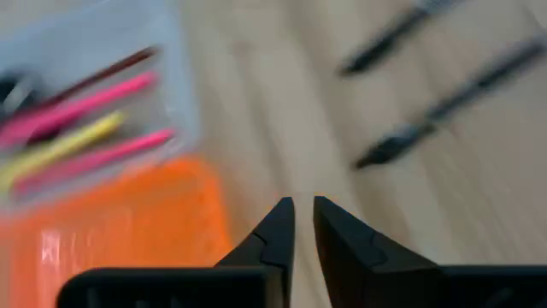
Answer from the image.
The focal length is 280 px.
Query: Left or right of the claw is the pink pen near column 86, row 162?
Result: left
Query: Compute the distance from the fingertips to the yellow pen near column 32, row 161. Round it.
Result: 0.24 meters
Query: Along the direction of approach, how far does the pink pen near column 86, row 162 lie ahead of the tips? Round it.
Result: 0.11 meters
